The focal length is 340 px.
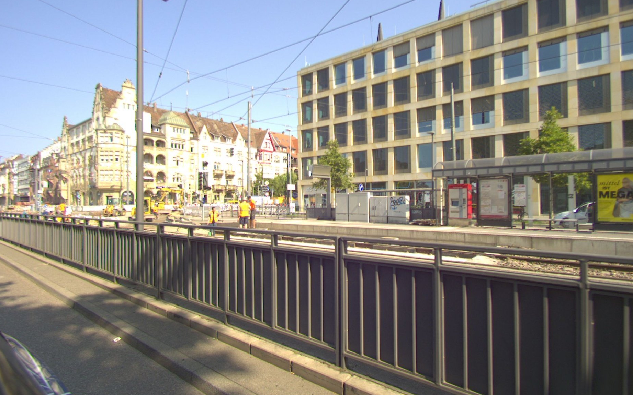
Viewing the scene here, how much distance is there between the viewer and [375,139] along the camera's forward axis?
131 ft

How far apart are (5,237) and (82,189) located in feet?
239

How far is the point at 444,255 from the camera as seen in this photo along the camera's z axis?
10185mm

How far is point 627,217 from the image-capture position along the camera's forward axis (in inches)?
500

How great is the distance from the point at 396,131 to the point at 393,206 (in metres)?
21.6

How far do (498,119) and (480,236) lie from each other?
24.1 meters

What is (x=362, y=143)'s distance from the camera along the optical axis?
135ft

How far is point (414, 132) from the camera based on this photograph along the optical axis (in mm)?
36791

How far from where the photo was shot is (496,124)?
104 ft

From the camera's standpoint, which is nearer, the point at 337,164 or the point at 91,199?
the point at 337,164

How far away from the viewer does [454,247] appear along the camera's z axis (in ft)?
37.7

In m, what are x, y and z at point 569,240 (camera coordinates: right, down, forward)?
(7.50, 1.25, 10.38)

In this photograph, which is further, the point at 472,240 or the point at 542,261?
the point at 472,240

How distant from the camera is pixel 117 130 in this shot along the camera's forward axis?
212ft

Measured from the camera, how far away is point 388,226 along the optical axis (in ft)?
49.8

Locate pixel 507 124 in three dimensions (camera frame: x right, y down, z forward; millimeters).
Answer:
(17319, -6435, 31497)

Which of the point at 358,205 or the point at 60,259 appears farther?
the point at 358,205

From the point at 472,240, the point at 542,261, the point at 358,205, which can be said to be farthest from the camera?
the point at 358,205

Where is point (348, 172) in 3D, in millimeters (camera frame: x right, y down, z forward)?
(3228, -2450, 34827)

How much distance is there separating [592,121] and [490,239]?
77.3ft

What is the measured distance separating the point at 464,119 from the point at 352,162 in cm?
1340

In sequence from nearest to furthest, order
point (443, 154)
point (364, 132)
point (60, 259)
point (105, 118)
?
point (60, 259)
point (443, 154)
point (364, 132)
point (105, 118)

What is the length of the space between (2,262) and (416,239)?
12.5m
